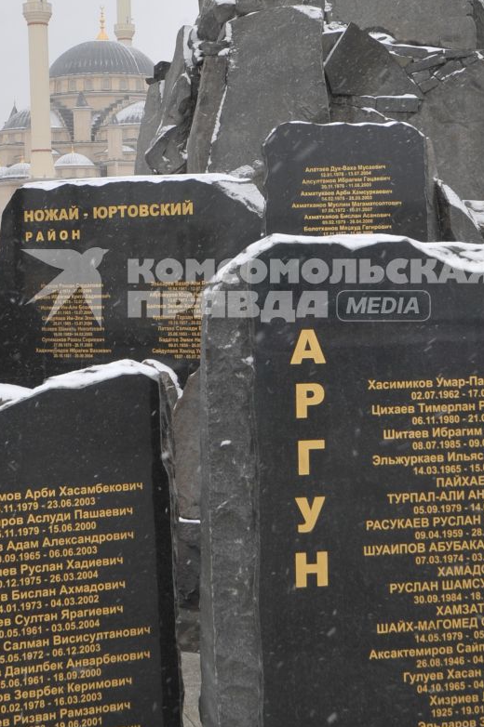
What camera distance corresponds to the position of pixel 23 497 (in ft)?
10.6

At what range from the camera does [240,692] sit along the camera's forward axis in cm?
311

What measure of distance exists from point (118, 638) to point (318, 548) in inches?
24.4

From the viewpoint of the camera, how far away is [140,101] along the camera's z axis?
78756mm

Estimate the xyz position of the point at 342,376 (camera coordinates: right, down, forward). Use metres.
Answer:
(0.25, 0.03, 3.09)

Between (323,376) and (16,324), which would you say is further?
(16,324)

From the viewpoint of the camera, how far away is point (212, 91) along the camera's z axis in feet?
35.6

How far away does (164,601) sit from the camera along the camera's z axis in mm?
3337

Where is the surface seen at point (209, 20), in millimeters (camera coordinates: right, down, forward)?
(-300, -3202, 11299)

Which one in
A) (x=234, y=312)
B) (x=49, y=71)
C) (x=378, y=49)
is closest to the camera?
(x=234, y=312)

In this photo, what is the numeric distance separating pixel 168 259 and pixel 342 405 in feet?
11.9

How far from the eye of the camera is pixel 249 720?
3.11 m

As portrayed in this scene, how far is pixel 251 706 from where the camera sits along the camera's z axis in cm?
311

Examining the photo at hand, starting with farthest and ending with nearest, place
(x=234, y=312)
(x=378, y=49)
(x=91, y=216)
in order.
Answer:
(x=378, y=49) → (x=91, y=216) → (x=234, y=312)

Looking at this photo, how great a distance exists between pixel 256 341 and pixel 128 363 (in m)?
0.45

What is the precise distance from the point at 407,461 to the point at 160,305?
3592mm

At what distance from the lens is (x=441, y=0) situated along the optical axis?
442 inches

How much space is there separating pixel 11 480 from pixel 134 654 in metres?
0.57

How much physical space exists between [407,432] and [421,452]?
0.06 m

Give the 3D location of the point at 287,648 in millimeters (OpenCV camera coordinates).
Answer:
(112, 704, 3093)

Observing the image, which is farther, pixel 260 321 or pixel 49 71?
pixel 49 71

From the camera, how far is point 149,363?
3435 mm

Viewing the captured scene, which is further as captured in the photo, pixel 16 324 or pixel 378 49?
pixel 378 49
